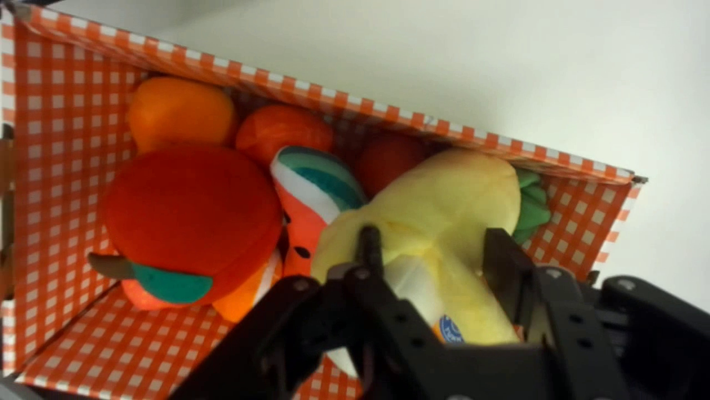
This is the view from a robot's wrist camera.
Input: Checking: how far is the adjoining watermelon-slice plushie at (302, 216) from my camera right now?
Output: 8.1 in
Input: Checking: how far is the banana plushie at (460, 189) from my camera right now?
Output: 6.9 in
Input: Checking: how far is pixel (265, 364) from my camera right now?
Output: 3.5 in
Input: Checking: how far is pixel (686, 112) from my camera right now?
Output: 10.4 in
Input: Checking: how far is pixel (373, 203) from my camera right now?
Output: 7.0 in
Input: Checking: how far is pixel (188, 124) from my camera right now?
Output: 8.4 in
